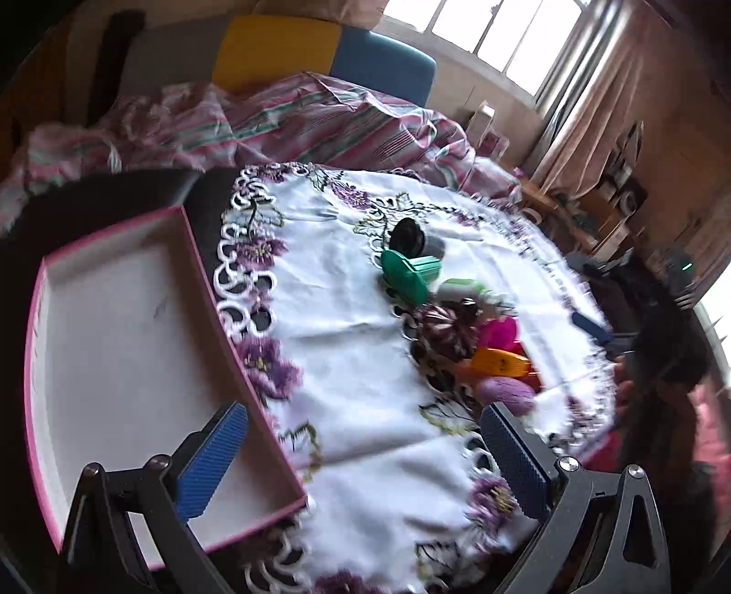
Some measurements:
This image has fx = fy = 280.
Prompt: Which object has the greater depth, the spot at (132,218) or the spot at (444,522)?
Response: spot at (132,218)

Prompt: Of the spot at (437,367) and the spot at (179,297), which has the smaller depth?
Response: spot at (179,297)

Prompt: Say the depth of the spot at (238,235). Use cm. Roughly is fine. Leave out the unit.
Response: 28

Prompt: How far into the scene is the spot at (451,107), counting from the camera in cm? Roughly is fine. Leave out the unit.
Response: 104

